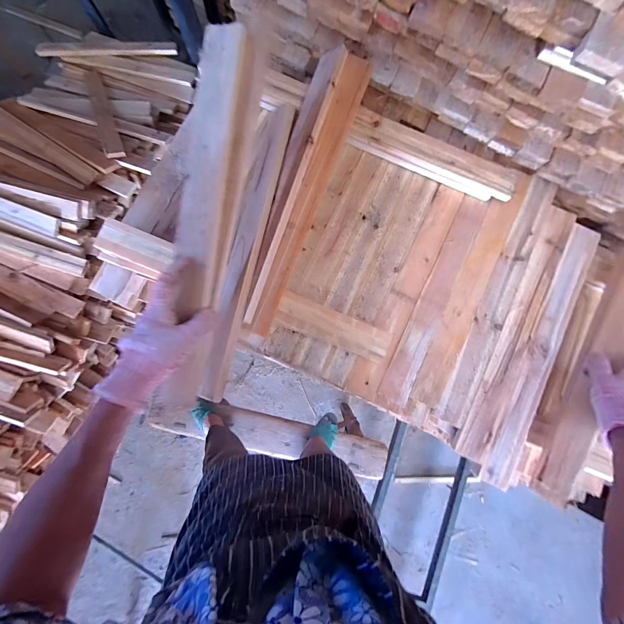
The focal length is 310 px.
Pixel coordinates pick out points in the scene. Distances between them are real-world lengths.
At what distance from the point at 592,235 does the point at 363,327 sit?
0.464m

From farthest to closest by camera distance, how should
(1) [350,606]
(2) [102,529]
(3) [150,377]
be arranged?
1. (2) [102,529]
2. (3) [150,377]
3. (1) [350,606]

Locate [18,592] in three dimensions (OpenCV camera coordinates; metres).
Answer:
(-0.243, 0.232, 0.260)

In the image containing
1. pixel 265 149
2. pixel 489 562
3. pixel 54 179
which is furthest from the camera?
pixel 489 562

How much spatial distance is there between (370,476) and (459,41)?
1344mm

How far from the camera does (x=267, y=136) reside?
0.535m

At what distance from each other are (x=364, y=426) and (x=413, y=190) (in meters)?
1.435

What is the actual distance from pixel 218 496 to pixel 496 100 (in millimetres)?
874

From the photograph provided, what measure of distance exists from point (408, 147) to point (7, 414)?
1.165 m

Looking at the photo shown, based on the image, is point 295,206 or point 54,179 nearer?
point 295,206

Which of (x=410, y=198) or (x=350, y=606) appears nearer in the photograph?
(x=350, y=606)

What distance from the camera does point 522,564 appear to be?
1642mm

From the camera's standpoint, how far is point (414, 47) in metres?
0.470

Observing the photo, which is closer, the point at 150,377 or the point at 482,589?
the point at 150,377

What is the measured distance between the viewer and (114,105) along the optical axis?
970 millimetres

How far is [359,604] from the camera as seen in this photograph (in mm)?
253

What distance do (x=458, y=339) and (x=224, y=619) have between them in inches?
19.14

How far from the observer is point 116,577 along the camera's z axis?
1.516 metres

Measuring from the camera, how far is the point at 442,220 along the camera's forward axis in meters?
0.569

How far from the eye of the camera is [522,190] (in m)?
0.574

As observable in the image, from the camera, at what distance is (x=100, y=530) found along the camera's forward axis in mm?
1478

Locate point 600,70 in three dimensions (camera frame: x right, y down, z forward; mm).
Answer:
(353, -295, 367)

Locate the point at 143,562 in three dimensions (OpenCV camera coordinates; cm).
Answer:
(-82.2, 121.6, 152.6)
